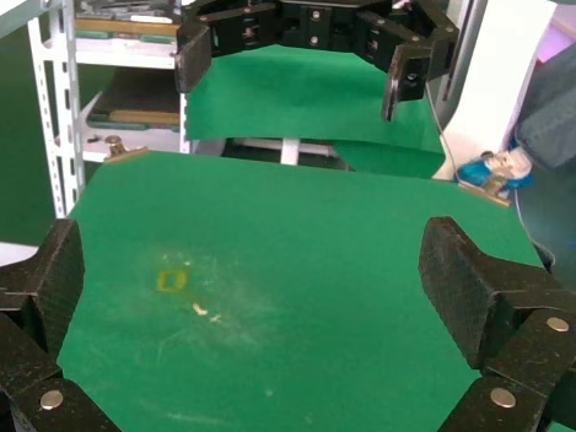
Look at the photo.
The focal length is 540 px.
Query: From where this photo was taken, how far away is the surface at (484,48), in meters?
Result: Around 1.87 m.
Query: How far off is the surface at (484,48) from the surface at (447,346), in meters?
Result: Approximately 1.55 m.
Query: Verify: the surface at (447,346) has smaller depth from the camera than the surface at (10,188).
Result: Yes
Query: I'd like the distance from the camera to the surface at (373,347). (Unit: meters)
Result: The depth is 0.57 m.
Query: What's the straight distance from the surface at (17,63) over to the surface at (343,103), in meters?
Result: Close to 2.53 m.
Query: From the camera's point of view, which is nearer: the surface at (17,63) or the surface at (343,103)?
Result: The surface at (343,103) sits closer.
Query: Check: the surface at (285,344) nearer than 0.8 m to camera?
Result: Yes
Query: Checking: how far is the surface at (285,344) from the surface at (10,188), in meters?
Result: About 1.97 m.
